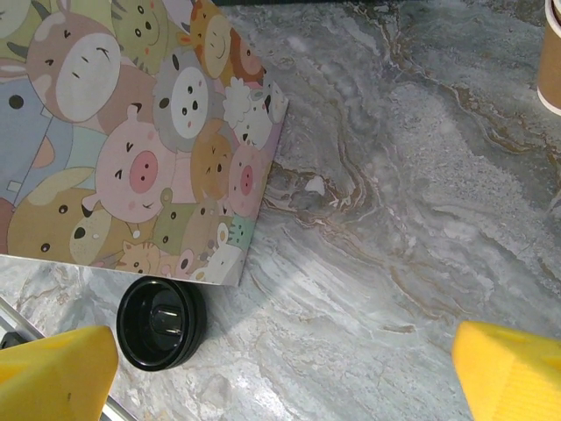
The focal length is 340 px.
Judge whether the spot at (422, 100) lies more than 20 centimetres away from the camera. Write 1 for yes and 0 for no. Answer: 1
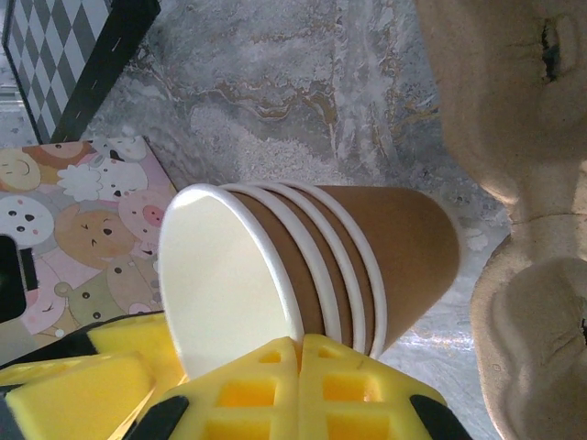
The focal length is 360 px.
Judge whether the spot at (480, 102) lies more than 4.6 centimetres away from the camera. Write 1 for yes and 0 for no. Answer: 1
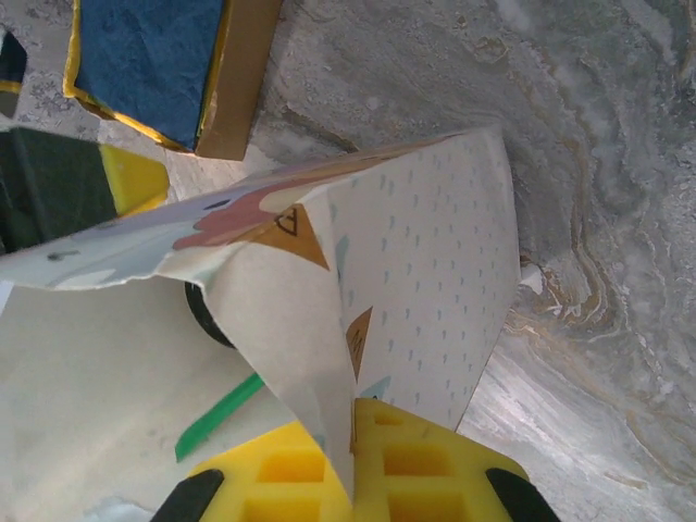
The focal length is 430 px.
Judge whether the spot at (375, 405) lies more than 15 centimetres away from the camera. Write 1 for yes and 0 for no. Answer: 0
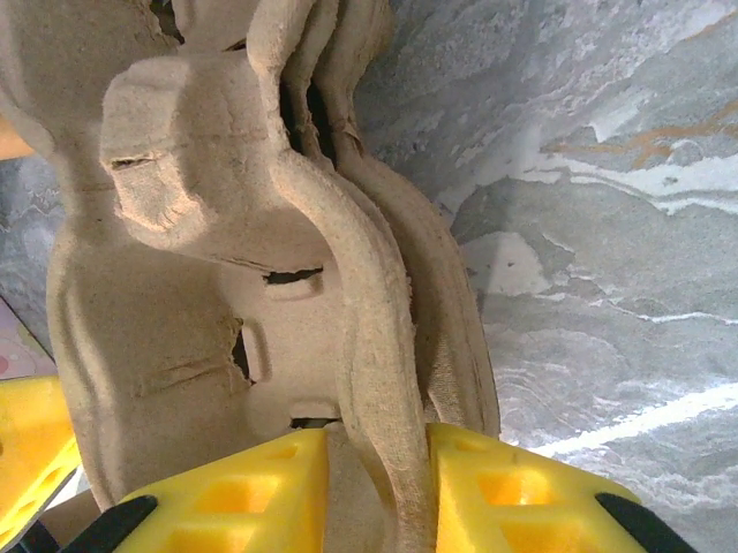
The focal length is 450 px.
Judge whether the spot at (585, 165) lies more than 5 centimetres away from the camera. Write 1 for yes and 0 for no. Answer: 1
